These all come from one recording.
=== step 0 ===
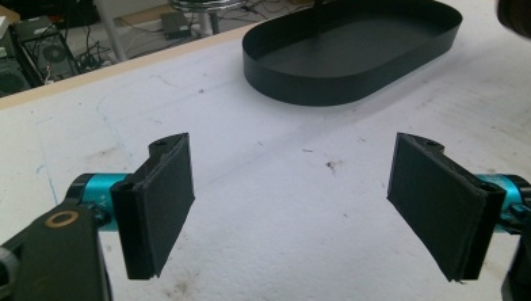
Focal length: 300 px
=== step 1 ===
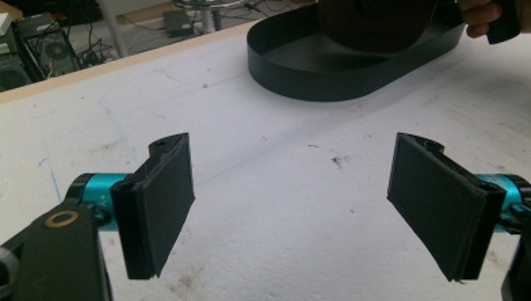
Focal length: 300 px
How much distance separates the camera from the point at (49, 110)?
27.4 centimetres.
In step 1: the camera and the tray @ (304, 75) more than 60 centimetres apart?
No.
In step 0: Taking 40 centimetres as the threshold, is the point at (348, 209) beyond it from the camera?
No.
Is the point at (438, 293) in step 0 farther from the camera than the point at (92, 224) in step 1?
Yes.
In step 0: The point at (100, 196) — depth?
7.8 centimetres.
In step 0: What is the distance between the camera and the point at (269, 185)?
20.6 centimetres.
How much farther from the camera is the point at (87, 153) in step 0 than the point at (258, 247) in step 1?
7.0 centimetres.
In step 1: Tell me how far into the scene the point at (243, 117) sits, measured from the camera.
25.6 centimetres.
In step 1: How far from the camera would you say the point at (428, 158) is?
8.7 centimetres.
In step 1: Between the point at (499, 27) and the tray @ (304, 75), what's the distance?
19.8 centimetres.
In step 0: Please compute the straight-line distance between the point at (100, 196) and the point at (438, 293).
16.1 centimetres.
